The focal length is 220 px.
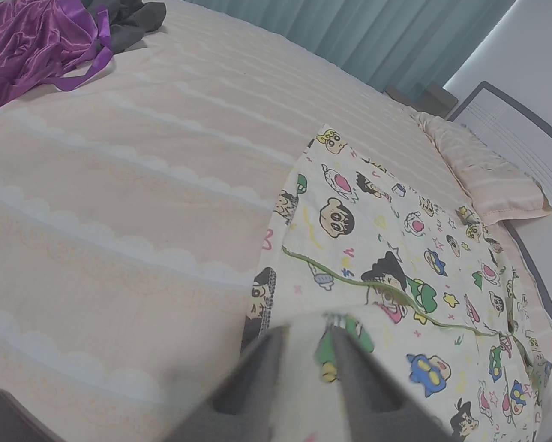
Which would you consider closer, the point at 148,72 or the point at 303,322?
the point at 303,322

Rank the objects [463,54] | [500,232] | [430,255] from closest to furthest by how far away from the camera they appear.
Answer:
1. [430,255]
2. [500,232]
3. [463,54]

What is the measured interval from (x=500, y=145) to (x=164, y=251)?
4.305ft

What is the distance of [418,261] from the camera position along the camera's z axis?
23.3 cm

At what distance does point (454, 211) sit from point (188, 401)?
55.1 centimetres

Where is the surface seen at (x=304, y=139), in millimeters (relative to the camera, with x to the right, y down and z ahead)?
(38, -114, 298)

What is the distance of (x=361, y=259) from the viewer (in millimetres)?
194

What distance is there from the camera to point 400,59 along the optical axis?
1.116m

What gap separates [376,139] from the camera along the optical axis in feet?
1.453

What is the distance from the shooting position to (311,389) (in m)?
0.111

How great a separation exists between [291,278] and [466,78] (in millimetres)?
1747

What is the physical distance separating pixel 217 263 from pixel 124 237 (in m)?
0.066

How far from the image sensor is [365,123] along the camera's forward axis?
1.568 feet

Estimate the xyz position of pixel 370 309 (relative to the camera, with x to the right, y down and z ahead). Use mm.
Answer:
(76, 74, 166)

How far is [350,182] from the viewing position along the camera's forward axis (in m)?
0.272

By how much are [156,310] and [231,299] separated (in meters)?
0.046

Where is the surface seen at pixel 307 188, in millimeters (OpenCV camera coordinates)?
(33, -34, 229)

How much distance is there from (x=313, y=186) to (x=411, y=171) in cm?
31.7

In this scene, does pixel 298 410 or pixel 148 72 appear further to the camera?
pixel 148 72

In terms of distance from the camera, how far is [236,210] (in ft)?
0.600

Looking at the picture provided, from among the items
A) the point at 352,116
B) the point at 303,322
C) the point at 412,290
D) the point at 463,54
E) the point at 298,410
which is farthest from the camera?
the point at 463,54

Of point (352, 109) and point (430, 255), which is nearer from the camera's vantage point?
point (430, 255)

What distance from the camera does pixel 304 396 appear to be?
0.361 ft
